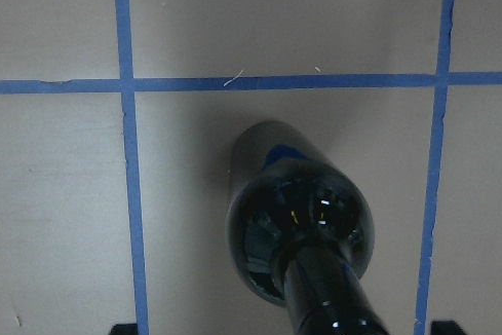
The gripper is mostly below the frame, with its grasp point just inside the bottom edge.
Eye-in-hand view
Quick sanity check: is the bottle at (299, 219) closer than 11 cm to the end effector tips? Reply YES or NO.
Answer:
YES.
